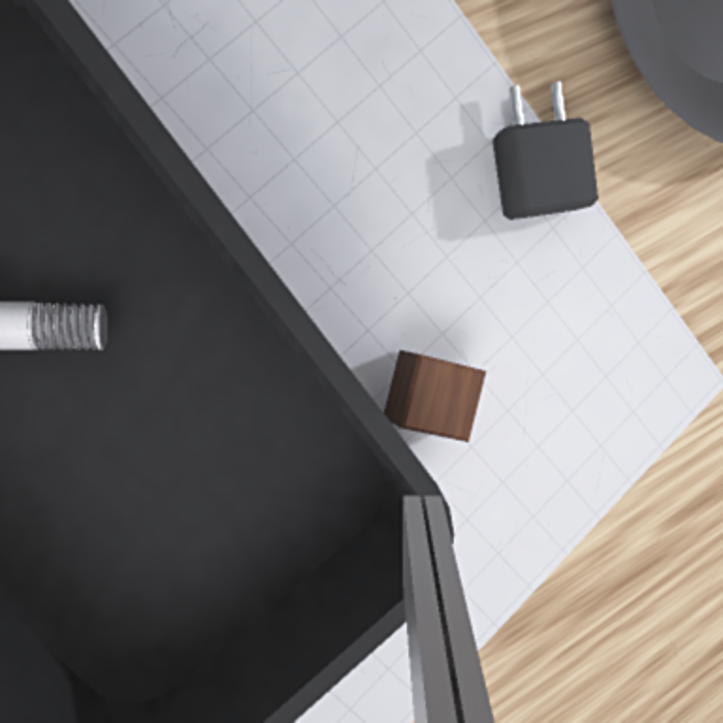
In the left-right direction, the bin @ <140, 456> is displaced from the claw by 4 inches left.
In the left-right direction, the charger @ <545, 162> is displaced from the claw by 2 inches right.
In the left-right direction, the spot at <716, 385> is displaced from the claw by 6 inches right.
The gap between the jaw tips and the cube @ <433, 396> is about 4 inches.
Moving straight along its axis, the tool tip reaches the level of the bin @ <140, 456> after 4 inches.
